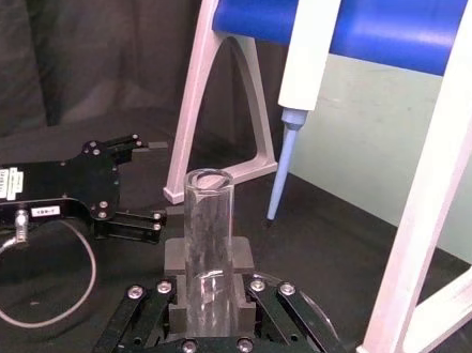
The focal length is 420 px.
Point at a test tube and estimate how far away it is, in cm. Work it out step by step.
Pixel: (210, 189)
Endpoints: (185, 253), (231, 252)
Apparent size = √((231 - 185)² + (253 - 252)²) = 46 px
Actual size ≈ 1.5 cm
Distance = focal length · actual size / apparent size = 420 · 1.5 / 46 = 13.7 cm
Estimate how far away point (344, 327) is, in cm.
34.3
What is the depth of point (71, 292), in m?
0.38
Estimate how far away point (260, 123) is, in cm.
55.2
